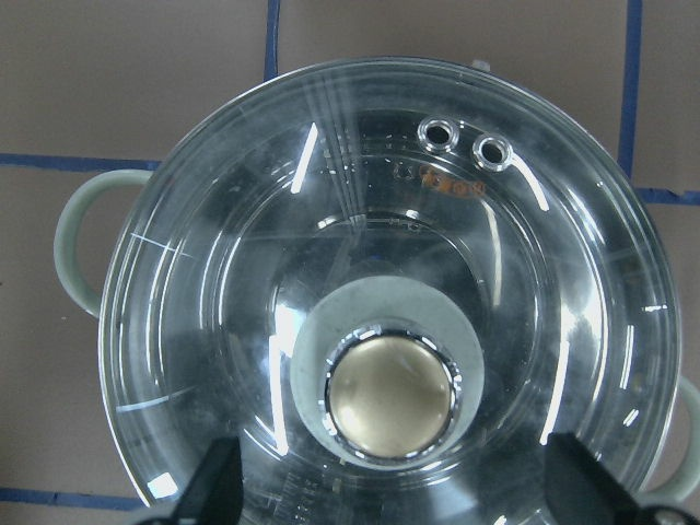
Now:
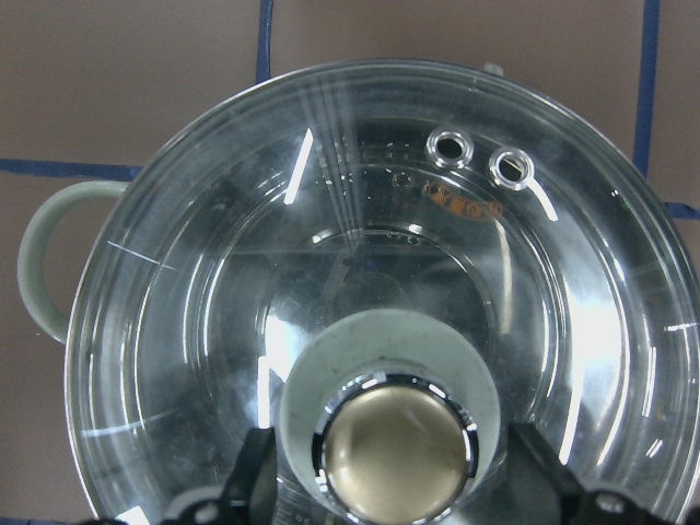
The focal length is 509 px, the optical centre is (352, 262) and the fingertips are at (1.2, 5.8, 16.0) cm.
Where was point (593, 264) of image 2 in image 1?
[575, 243]
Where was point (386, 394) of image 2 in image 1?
[381, 344]
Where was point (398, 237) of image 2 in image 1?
[399, 224]
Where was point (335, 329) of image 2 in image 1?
[337, 294]
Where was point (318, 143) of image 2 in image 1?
[323, 136]
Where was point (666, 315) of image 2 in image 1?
[643, 296]
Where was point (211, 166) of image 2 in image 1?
[227, 154]
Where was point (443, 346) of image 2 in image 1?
[433, 307]
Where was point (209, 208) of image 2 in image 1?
[225, 191]
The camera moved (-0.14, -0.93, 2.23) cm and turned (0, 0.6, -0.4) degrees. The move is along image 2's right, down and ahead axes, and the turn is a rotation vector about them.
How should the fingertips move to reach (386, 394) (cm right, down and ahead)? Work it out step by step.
Match in image 1: (381, 344)
Lens distortion: small
With the camera's turn undone = (381, 344) rotated by (0, -0.6, 0.4) degrees = (375, 344)
Shift in y = 344 - 394 = -50 px
Pixels from centre = 344 - 262 = 82 px
Depth = (focal length * move down - pixels from centre * move ahead) / shift = (509 * (-0.93) - 82 * 2.23) / (-50) = (-473.37 - 182.86) / (-50) = -656.23 / (-50) = 13.1 cm
Right of the camera = (x - centre x) * depth / focal length = (386 - 352) * 13.1 / 509 = 0.9 cm
Down from the camera = (y - centre y) * depth / focal length = (394 - 262) * 13.1 / 509 = 3.4 cm
Offset = (right, down, depth) - fingertips = (0.9, 3.4, 13.1) - (1.2, 5.8, 16.0) = (-0.3, -2.4, -2.9) cm
Is that point where the fingertips would close? no
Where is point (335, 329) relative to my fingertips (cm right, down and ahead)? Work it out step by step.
Match in image 1: (337, 294)
Lens distortion: small
With the camera's turn undone = (337, 294) rotated by (0, -0.6, 0.4) degrees = (331, 294)
Shift in y = 294 - 329 = -35 px
Pixels from centre = 294 - 262 = 32 px
Depth = (focal length * move down - pixels from centre * move ahead) / shift = (509 * (-0.93) - 32 * 2.23) / (-35) = (-473.37 - 71.36) / (-35) = -544.73 / (-35) = 15.6 cm
Right of the camera = (x - centre x) * depth / focal length = (335 - 352) * 15.6 / 509 = -0.5 cm
Down from the camera = (y - centre y) * depth / focal length = (329 - 262) * 15.6 / 509 = 2.1 cm
Offset = (right, down, depth) - fingertips = (-0.5, 2.1, 15.6) - (1.2, 5.8, 16.0) = (-1.7, -3.7, -0.4) cm
Is that point where the fingertips would close? no
